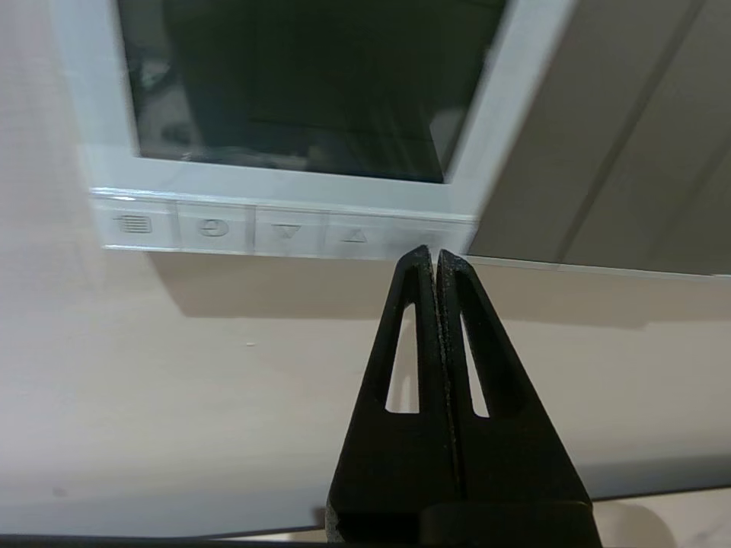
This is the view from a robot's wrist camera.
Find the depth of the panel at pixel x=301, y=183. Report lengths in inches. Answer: 4.4
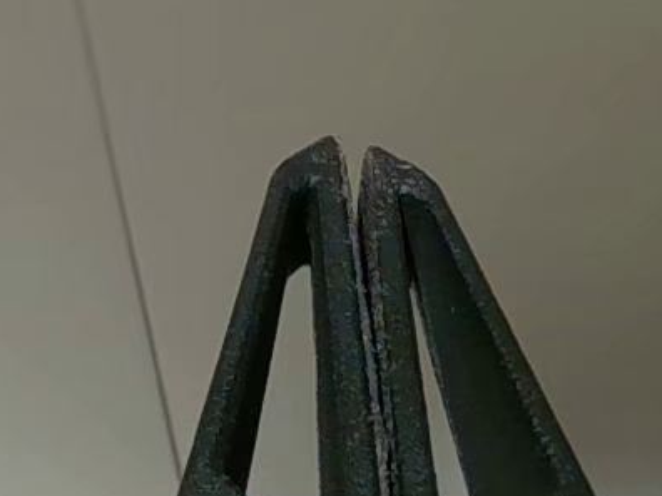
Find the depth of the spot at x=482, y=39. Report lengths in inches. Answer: 11.7
